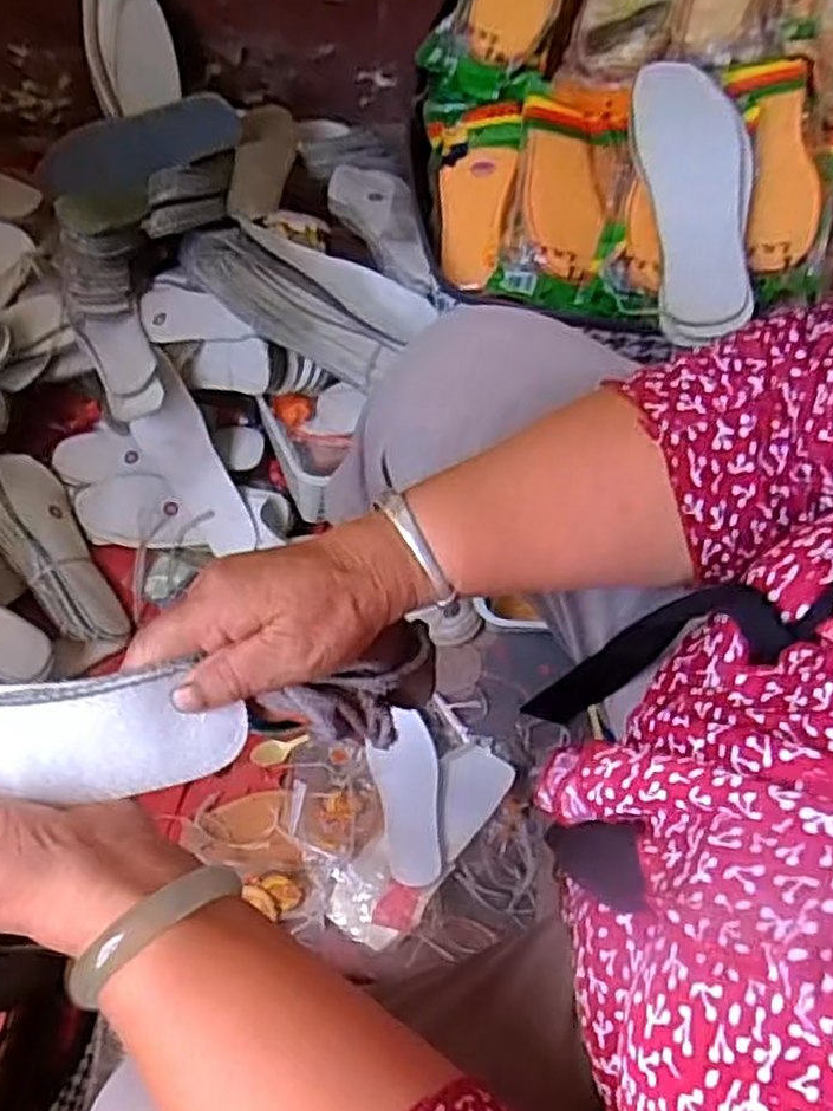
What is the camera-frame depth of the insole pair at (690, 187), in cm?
59.4
